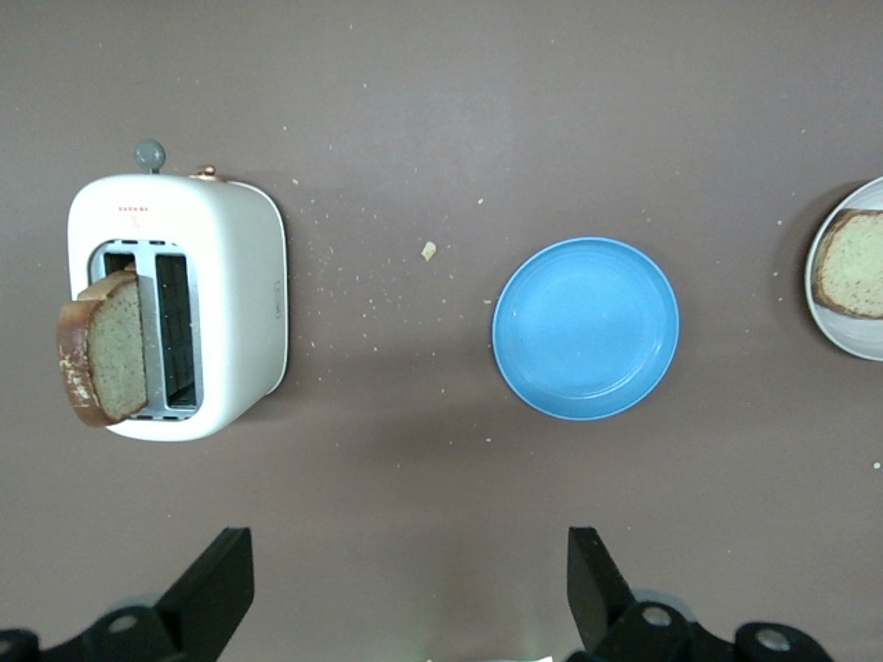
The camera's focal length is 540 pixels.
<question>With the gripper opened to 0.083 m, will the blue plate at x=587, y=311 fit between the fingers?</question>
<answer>no</answer>
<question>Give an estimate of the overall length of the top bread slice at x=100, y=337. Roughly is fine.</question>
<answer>~0.11 m</answer>
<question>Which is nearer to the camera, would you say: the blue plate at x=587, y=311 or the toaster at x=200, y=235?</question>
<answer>the toaster</answer>
